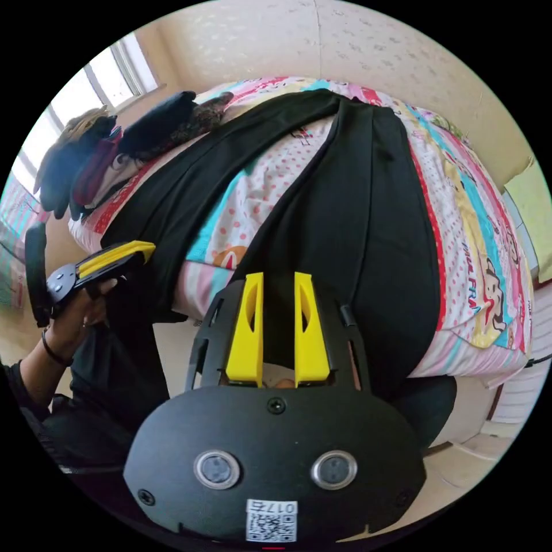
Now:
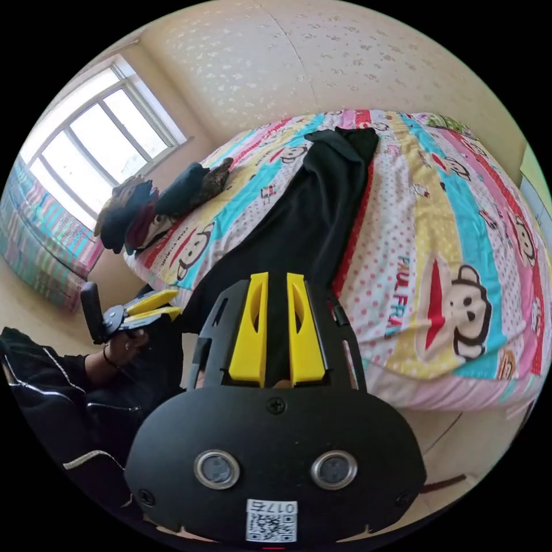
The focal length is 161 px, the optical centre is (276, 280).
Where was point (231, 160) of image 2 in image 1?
[231, 96]
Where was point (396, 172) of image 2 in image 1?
[433, 159]
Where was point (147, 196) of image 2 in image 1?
[107, 134]
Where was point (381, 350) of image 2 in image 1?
[468, 327]
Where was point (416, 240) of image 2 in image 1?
[464, 229]
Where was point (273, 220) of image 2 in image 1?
[335, 166]
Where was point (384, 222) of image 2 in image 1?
[442, 205]
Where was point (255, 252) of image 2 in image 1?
[329, 202]
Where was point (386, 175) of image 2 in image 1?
[426, 159]
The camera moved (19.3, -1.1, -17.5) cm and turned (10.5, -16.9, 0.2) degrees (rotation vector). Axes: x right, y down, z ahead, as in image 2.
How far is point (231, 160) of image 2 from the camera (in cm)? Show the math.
Match in image 1: (231, 96)
Lens distortion: too large to triangulate
Depth by eye ~ 70.2 cm
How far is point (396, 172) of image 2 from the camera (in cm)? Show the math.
Match in image 1: (433, 159)
Lens distortion: too large to triangulate
Depth by eye ~ 34.9 cm
